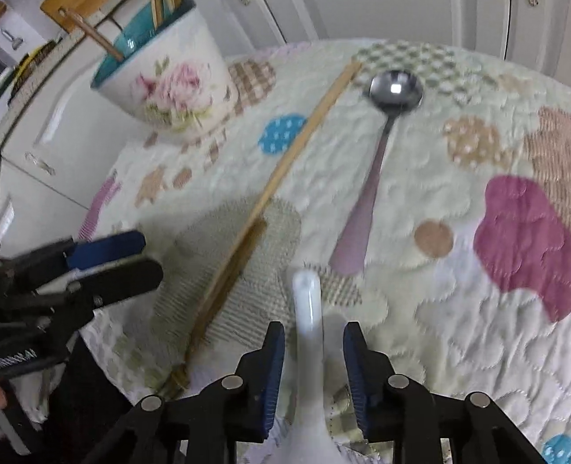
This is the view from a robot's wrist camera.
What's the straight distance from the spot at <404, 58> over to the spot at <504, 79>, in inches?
About 3.6 inches, straight-line.

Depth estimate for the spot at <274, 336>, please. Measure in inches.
It's about 4.1 inches away.

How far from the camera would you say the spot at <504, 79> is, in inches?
Somewhere near 5.7 inches.

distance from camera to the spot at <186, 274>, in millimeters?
179 millimeters from the camera.

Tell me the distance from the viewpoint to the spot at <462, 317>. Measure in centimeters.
Its depth is about 10.4 centimeters.

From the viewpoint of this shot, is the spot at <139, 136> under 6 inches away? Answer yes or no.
No.

